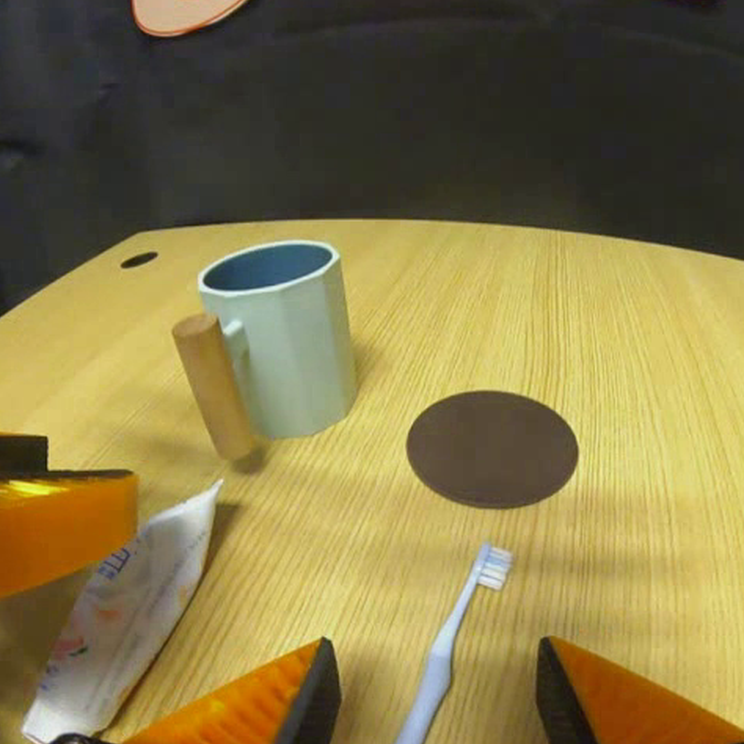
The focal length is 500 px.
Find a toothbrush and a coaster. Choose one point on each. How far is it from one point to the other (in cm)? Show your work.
Toothbrush: pixel (426, 705), depth ≈ 15.3 cm
Coaster: pixel (492, 449), depth ≈ 25.7 cm
Gap across the image ≈ 10.5 cm
Depth gap = 25.7 − 15.3 = 10.4 cm
Straight-line distance = √(gap across the image² + depth gap²) = √(10.5² + 10.4²) = 14.8 cm
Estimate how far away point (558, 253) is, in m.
0.477
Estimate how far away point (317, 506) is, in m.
0.230
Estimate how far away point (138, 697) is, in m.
0.149
